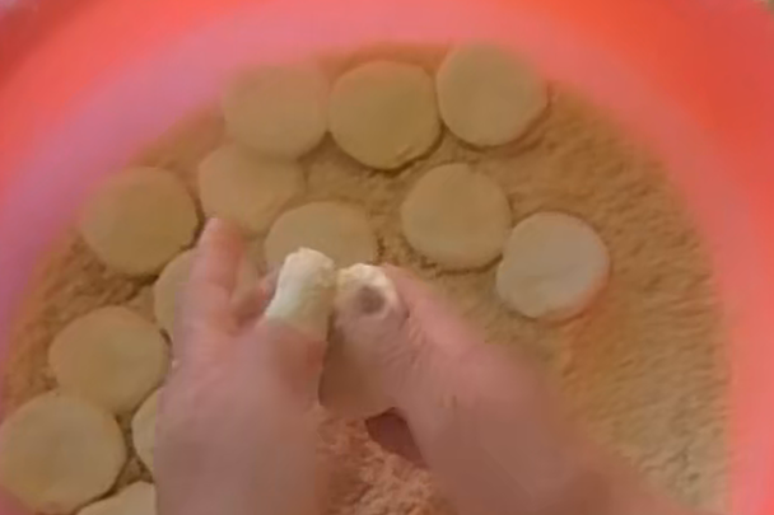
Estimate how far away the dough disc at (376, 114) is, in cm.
52.6
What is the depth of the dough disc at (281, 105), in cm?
53.7
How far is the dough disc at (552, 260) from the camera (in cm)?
51.2
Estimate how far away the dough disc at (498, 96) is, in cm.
53.4
